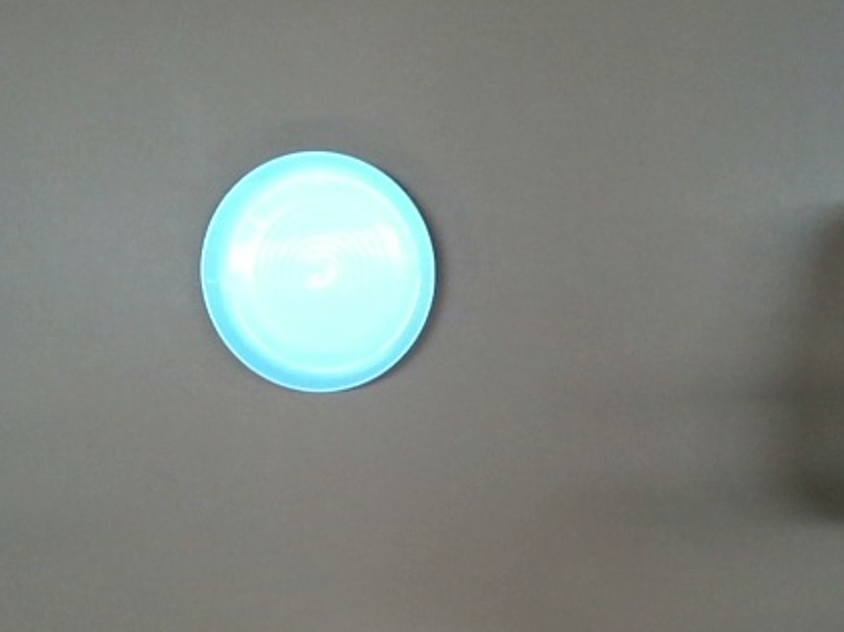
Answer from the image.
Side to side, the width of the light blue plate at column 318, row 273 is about 18.4 centimetres.
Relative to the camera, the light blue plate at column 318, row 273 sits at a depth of 62.0 centimetres.
